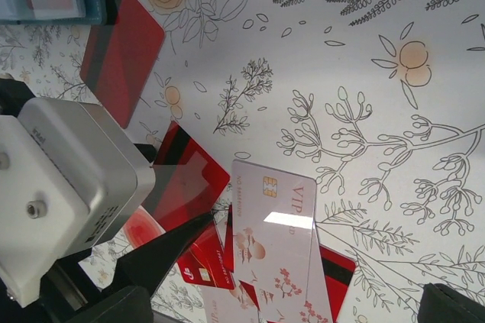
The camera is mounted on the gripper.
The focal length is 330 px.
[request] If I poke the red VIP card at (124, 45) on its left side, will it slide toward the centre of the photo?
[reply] yes
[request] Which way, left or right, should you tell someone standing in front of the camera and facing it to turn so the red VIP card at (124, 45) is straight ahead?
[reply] right
